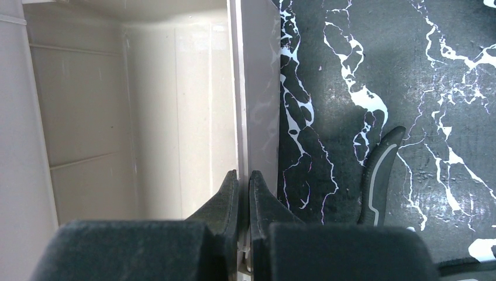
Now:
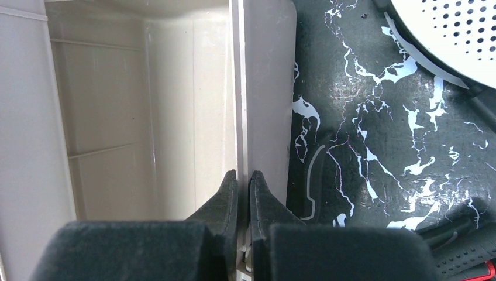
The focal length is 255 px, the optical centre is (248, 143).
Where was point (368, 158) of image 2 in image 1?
[451, 160]
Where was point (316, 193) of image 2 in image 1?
[379, 202]
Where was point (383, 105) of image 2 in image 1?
[476, 96]
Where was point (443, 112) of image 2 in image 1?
out of view
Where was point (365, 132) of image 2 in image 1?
[448, 128]
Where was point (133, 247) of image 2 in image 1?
on the gripper
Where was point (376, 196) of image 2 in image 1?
[458, 207]
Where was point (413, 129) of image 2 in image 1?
out of view
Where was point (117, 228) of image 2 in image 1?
on the gripper
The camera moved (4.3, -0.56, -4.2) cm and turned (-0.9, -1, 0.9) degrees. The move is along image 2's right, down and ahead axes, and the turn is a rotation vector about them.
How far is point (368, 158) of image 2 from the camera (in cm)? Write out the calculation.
In image 1: (451, 160)
Lens distortion: small
Without the rotation = (451, 160) rotated by (0.9, 1, -0.9) degrees = (458, 153)
Disparity in x = 458 - 368 = 90 px
Pixels from centre = 458 - 248 = 210 px
Depth = (focal length · move right - pixels from centre · move ahead) / disparity = (255 · 4.3 - 210 · (-4.2)) / 90 = (1096.5 - (-882)) / 90 = 1978.5 / 90 = 22.0 cm
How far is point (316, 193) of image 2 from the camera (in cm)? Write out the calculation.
In image 1: (379, 202)
Lens distortion: small
Without the rotation = (379, 202) rotated by (0.9, 1, -0.9) degrees = (385, 196)
Disparity in x = 385 - 316 = 69 px
Pixels from centre = 385 - 248 = 137 px
Depth = (focal length · move right - pixels from centre · move ahead) / disparity = (255 · 4.3 - 137 · (-4.2)) / 69 = (1096.5 - (-575.4)) / 69 = 1671.9 / 69 = 24.2 cm
